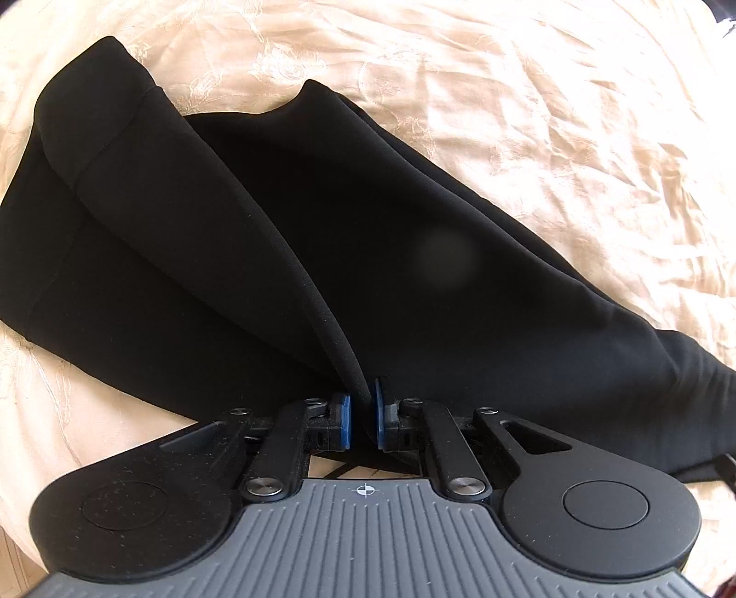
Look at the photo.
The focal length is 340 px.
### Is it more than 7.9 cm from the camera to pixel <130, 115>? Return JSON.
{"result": true}

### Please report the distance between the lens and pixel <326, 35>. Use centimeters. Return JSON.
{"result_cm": 20}

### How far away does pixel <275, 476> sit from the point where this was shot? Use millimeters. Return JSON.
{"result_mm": 63}

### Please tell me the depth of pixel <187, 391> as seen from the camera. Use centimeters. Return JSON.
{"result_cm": 16}

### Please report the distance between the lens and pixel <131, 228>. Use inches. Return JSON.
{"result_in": 6}

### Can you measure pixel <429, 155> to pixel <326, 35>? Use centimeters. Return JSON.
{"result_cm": 13}

